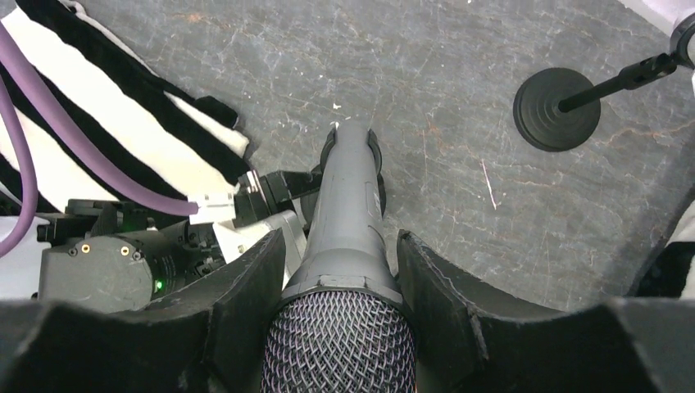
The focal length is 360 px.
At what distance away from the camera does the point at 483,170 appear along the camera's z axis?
475 millimetres

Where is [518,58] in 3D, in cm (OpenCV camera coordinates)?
(23.4, -18.9, 47.7)

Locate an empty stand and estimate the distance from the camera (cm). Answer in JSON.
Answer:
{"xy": [558, 106], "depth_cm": 45.4}

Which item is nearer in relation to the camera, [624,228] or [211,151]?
[211,151]

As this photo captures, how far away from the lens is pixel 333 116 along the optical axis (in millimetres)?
476

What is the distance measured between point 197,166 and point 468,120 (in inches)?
14.09

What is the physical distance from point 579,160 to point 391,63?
28.5cm

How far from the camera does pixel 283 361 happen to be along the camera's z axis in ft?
0.291

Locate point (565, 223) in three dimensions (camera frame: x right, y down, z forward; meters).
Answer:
(0.295, 0.035, 0.473)

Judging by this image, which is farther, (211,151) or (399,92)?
(399,92)

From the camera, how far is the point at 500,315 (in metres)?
0.063

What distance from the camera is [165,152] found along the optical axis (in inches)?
17.39

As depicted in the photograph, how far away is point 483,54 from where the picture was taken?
1.565 feet

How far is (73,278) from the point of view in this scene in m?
0.199

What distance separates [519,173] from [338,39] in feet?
0.993

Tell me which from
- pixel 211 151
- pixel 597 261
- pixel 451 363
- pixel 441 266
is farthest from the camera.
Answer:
pixel 597 261

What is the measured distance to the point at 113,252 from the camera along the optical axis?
0.200m
